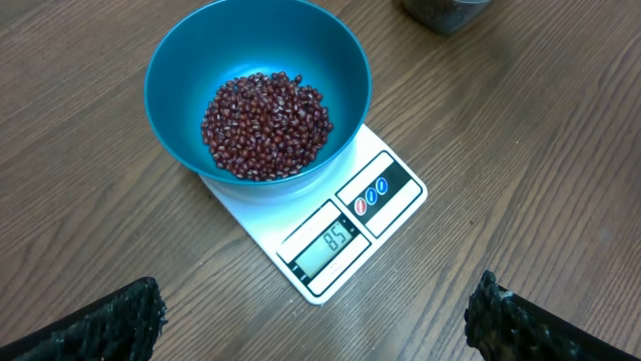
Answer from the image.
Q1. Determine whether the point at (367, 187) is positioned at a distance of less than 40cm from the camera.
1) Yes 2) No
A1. 1

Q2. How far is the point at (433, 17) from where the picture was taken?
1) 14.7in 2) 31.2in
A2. 1

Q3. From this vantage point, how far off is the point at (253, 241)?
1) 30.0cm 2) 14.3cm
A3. 1

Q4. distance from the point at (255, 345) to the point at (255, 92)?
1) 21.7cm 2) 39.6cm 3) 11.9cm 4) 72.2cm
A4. 1

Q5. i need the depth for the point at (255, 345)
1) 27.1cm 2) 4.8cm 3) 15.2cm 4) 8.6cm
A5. 1

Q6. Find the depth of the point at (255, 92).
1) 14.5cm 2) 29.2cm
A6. 2

